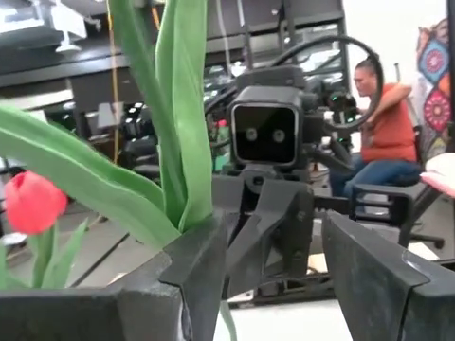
how far till the fingertips are even with the flower at (35, 199)
Answer in millimetres.
112 mm
Can you see if the flower at (35, 199) is left of the fingertips? Return a boolean.
true
